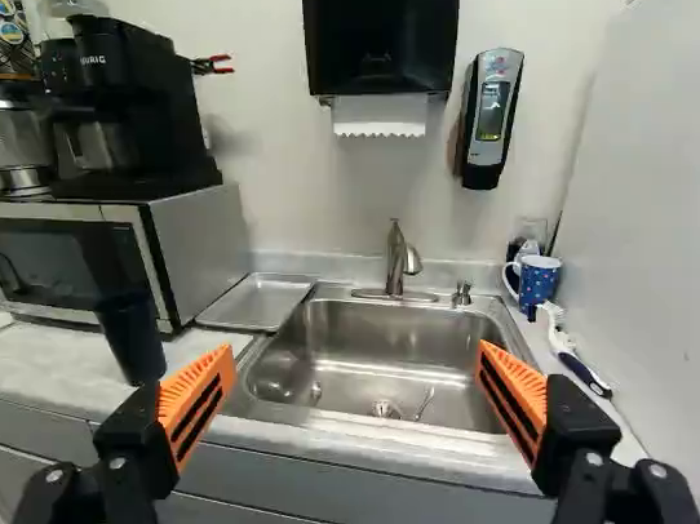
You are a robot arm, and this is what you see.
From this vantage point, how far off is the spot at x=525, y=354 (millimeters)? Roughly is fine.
654
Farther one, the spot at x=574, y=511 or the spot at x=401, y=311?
spot at x=401, y=311
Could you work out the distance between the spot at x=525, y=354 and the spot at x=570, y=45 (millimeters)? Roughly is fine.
701
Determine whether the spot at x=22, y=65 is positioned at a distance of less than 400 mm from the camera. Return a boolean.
False
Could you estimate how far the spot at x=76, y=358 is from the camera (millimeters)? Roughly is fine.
666
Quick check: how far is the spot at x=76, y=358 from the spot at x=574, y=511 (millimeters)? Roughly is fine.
899
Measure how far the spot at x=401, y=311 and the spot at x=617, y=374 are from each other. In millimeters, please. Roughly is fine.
487
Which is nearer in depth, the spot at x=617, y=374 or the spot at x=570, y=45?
spot at x=617, y=374
